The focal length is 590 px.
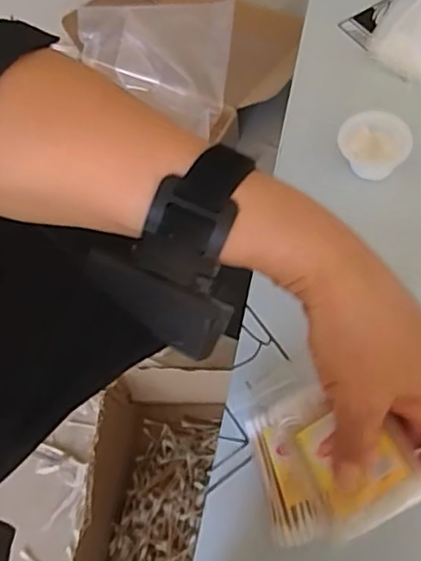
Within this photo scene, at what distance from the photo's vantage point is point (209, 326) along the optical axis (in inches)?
11.11

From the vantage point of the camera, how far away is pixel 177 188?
10.01 inches

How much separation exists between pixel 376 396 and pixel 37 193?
0.169 metres

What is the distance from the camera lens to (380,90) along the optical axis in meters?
0.480

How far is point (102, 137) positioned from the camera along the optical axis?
25.2cm

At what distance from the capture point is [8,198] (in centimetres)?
27.4

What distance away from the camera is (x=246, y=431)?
37.6 cm

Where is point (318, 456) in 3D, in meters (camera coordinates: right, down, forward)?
(0.055, 0.085, 0.301)

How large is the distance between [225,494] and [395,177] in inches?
9.88

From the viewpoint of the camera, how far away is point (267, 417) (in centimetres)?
36.3

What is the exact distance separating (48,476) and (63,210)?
0.635 m

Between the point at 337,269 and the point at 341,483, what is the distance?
110 millimetres

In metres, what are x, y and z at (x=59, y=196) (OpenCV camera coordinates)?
(-0.064, -0.038, 0.266)

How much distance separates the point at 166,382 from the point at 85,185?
0.521m

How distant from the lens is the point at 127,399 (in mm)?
771

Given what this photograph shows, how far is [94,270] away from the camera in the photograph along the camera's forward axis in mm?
295

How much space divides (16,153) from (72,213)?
36 mm

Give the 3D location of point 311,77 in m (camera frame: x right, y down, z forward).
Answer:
(0.091, -0.185, 0.512)
